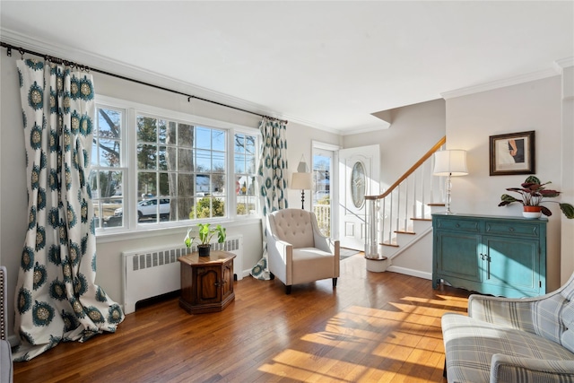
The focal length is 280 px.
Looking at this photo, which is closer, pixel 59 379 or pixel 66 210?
pixel 59 379

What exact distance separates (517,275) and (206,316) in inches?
125

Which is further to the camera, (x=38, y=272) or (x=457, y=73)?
(x=457, y=73)

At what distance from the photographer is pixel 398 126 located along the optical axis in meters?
5.24

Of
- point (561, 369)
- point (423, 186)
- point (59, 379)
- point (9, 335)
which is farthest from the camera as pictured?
point (423, 186)

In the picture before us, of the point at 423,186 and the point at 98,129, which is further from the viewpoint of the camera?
the point at 423,186

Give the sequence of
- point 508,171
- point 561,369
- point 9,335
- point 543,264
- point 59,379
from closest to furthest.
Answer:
1. point 561,369
2. point 59,379
3. point 9,335
4. point 543,264
5. point 508,171

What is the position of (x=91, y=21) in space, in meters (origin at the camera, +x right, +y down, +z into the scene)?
(-1.44, -1.25, 2.05)

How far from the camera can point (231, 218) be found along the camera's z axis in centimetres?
384

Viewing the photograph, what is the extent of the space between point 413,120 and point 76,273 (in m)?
5.25

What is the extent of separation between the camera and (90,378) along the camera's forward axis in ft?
6.07

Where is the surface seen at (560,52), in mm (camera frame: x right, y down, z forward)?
(2535, -1290, 2602)

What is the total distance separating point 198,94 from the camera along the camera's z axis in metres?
3.44

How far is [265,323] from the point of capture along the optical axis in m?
2.60

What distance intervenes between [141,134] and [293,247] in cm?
230

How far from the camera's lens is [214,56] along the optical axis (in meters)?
2.59

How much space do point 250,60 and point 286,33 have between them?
583 mm

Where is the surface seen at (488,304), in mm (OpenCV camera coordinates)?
(1269, 712, 1767)

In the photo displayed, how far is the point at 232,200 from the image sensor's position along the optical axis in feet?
12.6

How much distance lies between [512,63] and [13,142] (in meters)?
4.55

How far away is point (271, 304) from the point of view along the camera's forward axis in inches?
119

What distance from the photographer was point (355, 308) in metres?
2.94

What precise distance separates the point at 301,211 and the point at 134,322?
7.69 ft
